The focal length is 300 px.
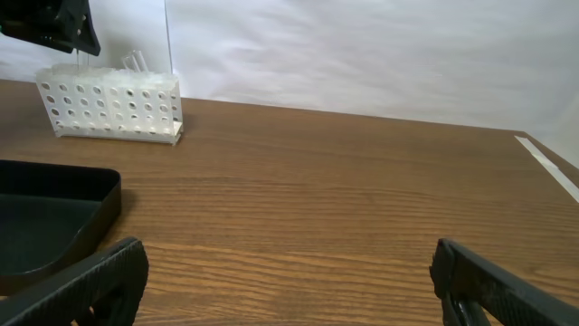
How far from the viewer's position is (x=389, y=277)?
0.297 meters

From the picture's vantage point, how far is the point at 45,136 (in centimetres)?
44.3

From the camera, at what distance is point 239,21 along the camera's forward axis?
537 millimetres

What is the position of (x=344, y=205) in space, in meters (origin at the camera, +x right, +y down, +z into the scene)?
(0.073, 0.051, 0.384)

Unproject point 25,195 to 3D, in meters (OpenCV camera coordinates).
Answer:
(-0.298, 0.033, 0.335)

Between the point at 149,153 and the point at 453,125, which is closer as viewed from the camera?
the point at 149,153

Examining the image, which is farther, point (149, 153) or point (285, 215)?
point (149, 153)

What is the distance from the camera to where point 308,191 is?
0.399m

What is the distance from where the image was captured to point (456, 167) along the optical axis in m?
0.492

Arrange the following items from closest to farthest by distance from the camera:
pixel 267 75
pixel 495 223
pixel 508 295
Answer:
pixel 508 295 < pixel 495 223 < pixel 267 75

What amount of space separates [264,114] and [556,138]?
0.627 meters

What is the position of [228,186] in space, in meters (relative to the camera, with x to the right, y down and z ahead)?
(-0.078, 0.028, 0.389)

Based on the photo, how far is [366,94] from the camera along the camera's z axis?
607mm

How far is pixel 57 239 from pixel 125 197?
0.258ft

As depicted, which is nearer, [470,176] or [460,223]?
[460,223]

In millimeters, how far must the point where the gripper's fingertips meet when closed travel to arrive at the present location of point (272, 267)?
206

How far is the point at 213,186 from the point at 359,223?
192mm

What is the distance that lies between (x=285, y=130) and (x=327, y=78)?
0.150 metres

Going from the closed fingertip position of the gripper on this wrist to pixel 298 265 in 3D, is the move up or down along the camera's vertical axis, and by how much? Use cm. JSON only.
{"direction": "down", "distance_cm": 7.0}

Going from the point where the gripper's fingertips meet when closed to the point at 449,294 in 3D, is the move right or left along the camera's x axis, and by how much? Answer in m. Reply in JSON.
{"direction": "right", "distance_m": 0.048}

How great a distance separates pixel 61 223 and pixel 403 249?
368mm

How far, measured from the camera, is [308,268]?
29.6 cm

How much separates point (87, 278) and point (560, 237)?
49.9 cm

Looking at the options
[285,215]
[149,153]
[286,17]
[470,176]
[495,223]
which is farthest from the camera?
[286,17]

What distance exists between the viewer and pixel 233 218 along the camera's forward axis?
34.3cm

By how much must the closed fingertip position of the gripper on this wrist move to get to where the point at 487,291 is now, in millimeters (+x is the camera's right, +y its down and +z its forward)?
(49, 0, -27)

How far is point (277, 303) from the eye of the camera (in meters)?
0.262
